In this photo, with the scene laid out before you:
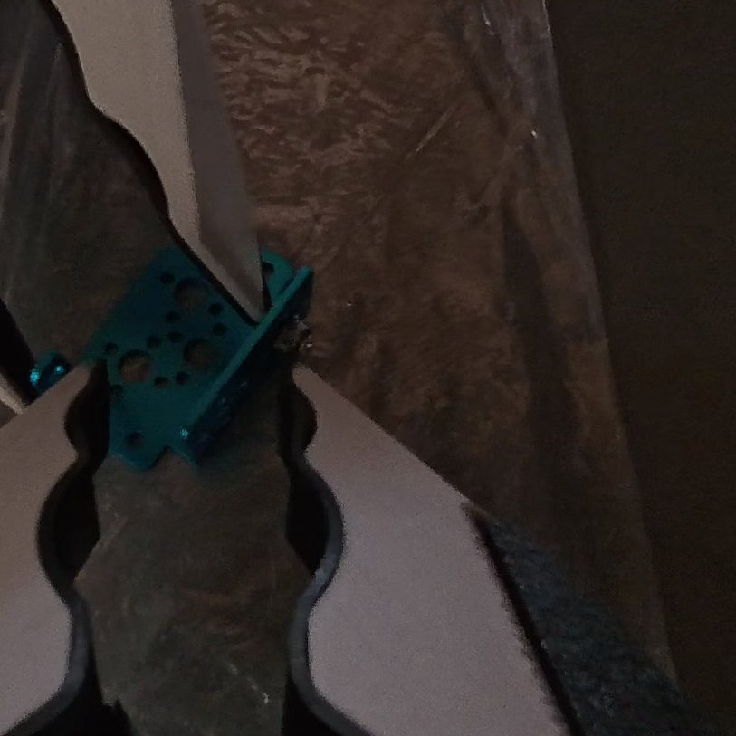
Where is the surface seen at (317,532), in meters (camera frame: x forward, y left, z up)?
(0.103, 0.008, -0.024)

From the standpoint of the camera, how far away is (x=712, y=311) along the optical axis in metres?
0.179

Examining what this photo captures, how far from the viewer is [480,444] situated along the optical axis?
0.532 ft

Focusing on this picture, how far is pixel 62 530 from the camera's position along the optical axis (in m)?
0.088

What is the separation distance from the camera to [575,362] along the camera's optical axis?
0.563ft

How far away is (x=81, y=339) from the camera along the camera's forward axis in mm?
159

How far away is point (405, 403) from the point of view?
0.537 feet

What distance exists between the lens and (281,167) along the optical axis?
18.1 cm

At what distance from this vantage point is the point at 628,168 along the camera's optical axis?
7.50 inches

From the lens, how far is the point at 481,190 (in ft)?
0.605

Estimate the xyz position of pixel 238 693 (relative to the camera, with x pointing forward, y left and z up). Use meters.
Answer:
(0.137, 0.026, -0.065)
